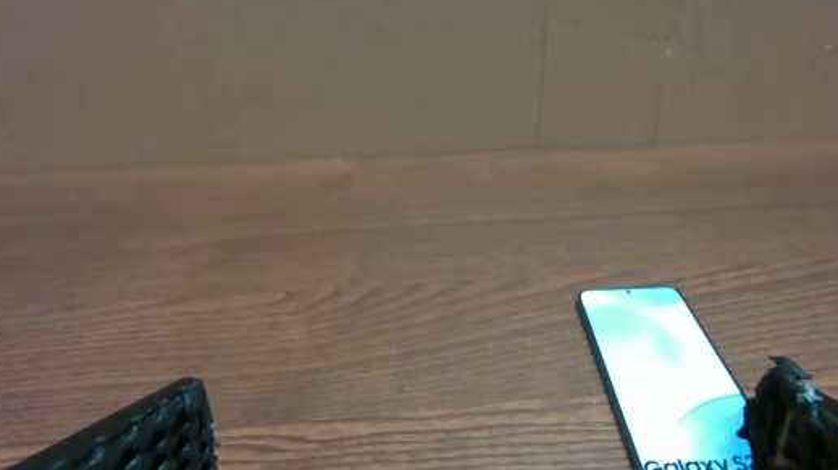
the phone @ column 672, row 388 lateral side = Right.
end effector to the phone @ column 672, row 388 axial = 15.9 centimetres.
